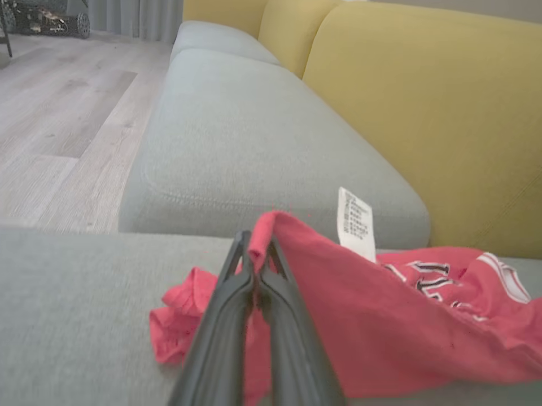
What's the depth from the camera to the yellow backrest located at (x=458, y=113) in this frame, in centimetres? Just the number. 56.8
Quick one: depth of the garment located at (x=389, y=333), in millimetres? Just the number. 145
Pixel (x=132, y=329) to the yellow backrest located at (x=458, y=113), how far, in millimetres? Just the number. 663
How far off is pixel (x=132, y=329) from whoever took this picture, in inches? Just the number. 7.1
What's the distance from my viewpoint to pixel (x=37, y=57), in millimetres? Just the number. 1696
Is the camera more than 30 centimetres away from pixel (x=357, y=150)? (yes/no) yes
